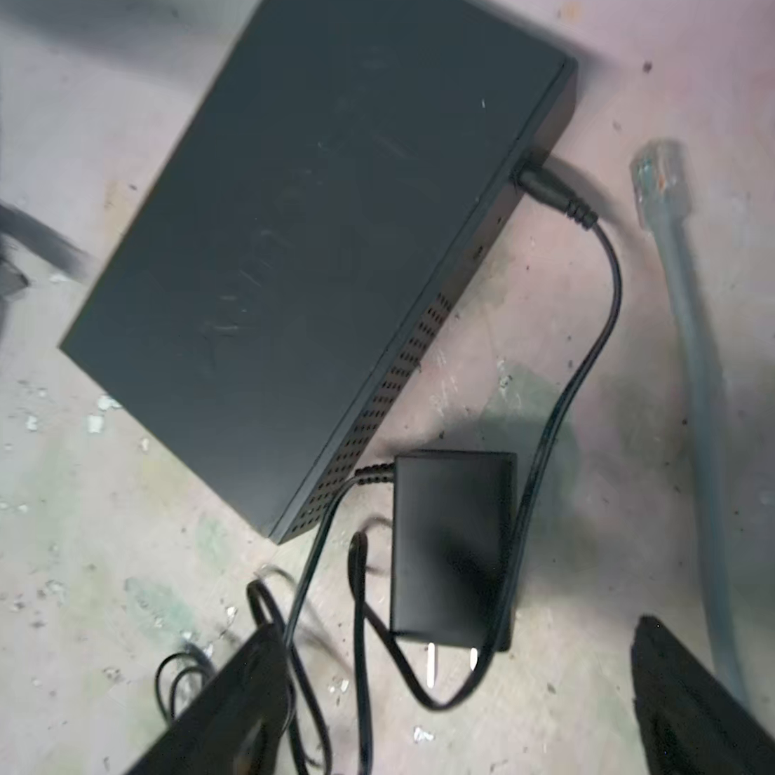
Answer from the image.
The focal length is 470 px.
<question>Which has less clearance from the photo's bottom edge, the plug seen at (550, 188) or the power adapter seen at (452, 516)?</question>
<answer>the power adapter</answer>
<question>If the gripper ignored the item closer to the image's bottom edge, which of the plug seen at (550, 188) or the power adapter seen at (452, 516) would it pick?</question>
<answer>the plug</answer>
<question>If a pan meant to centre the plug seen at (550, 188) went the wrong way, which edge of the view would the plug seen at (550, 188) drift toward, left or right?</question>
<answer>right</answer>
